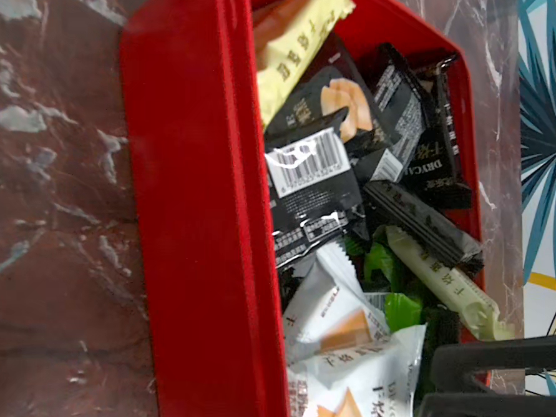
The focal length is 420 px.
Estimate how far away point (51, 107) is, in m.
0.127
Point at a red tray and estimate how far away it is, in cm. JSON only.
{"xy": [188, 63], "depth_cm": 11.8}
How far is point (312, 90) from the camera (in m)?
0.169
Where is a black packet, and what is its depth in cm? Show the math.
Pixel: (317, 206)
Edges: (307, 123), (320, 244)
Size in pixels = √((320 - 307)² + (244 - 123)²) = 122 px
Actual size ≈ 4.0 cm
Depth = focal length · actual size / size in pixels = 420 · 4.0 / 122 = 13.8 cm
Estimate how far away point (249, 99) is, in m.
0.107
